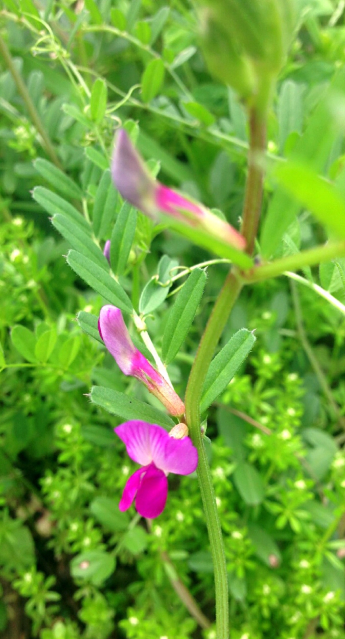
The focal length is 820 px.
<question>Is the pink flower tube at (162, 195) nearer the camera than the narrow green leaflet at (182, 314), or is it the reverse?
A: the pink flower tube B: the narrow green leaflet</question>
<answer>A</answer>
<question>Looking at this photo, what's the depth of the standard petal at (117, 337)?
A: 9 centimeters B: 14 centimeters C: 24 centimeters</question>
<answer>B</answer>
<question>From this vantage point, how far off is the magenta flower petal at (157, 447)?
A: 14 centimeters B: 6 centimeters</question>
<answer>A</answer>
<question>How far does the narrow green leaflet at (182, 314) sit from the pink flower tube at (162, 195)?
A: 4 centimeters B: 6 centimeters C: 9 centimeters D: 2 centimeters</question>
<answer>B</answer>
